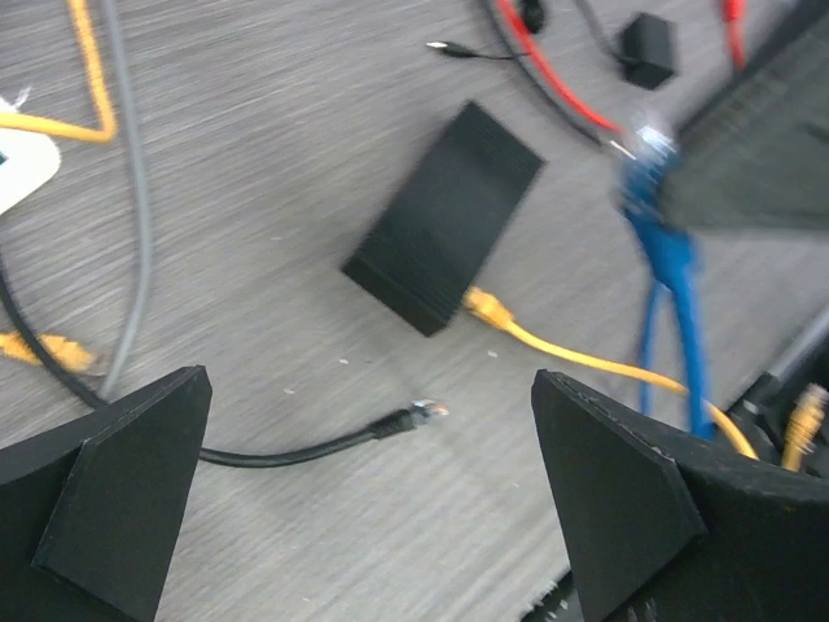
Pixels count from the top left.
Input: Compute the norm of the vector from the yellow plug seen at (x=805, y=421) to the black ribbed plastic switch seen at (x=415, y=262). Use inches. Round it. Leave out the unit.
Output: 13
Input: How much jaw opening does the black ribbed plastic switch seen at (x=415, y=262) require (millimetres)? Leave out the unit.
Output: 65
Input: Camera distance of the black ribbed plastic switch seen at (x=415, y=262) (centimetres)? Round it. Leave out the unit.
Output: 31
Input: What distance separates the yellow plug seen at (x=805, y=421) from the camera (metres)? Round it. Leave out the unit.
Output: 0.40
